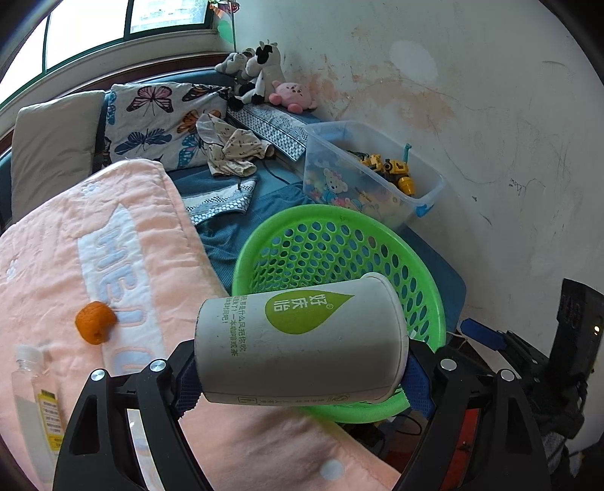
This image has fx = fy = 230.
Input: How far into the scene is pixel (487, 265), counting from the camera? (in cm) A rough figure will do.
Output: 64
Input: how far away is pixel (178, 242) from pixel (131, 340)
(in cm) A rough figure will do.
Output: 12
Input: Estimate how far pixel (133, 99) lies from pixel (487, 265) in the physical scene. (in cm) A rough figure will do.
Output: 152
